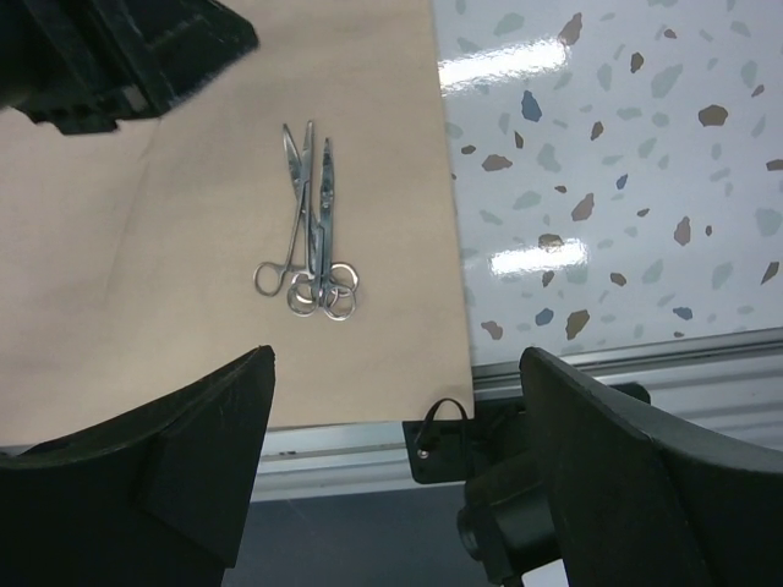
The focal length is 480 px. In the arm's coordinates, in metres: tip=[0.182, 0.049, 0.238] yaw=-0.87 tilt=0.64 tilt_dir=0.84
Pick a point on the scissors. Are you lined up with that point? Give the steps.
Scissors: at (313, 290)
Going straight down, the gripper lands at: (432, 253)
Gap right in the image ≈ -0.093 m
Gap up in the image ≈ -0.030 m
Image right, in the arm's axes = (cos(yaw), sin(yaw)) = (cos(-0.87), sin(-0.87)) = (0.645, -0.764)
Image up, in the arm's axes = (-sin(yaw), cos(yaw)) = (0.764, 0.645)
Move = gap right · image right + gap up · image up = -0.093 · (0.645, -0.764) + (-0.030) · (0.764, 0.645) = (-0.083, 0.052) m
Goal = tip + move = (0.182, 0.049) + (-0.083, 0.052) = (0.099, 0.101) m
Distance to move = √((-0.083)² + 0.052²) = 0.098 m
Lined up (within 0.02 m)? 0.098 ≥ 0.02, so no
